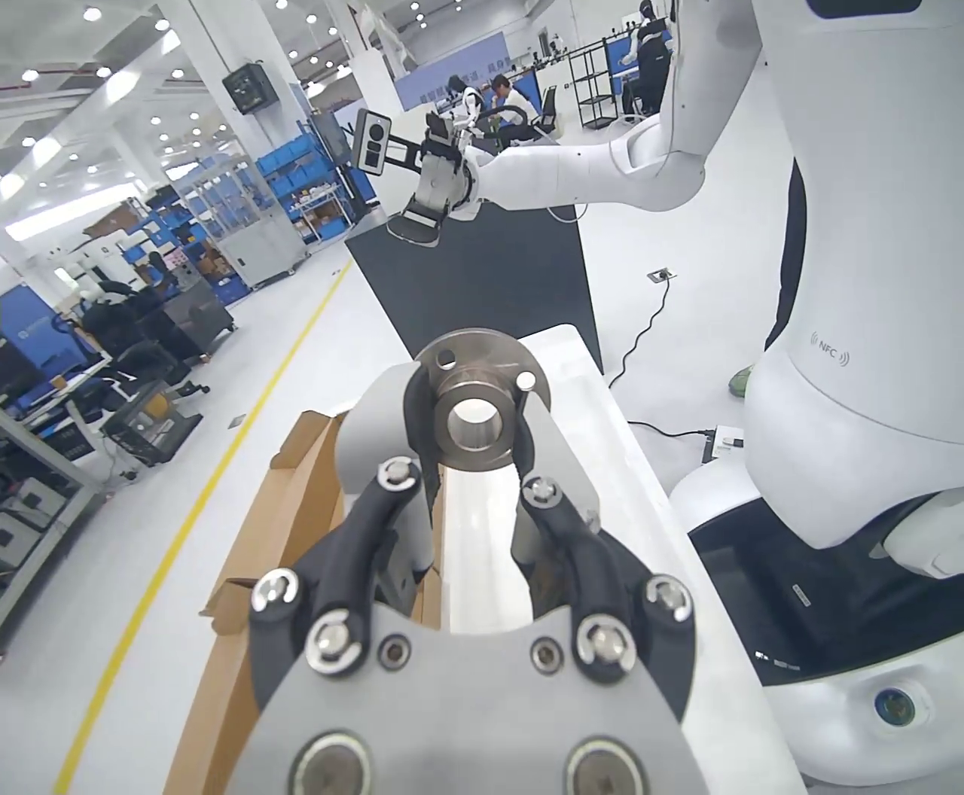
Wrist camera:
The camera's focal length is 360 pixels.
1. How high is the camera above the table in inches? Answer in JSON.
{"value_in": 16.5}
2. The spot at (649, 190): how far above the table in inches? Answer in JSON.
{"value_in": 8.8}
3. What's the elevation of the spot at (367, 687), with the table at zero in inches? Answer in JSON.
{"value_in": 14.1}
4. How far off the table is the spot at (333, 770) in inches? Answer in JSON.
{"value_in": 14.1}
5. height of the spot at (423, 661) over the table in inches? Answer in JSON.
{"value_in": 13.9}
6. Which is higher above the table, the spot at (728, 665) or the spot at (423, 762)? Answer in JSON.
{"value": "spot at (423, 762)"}
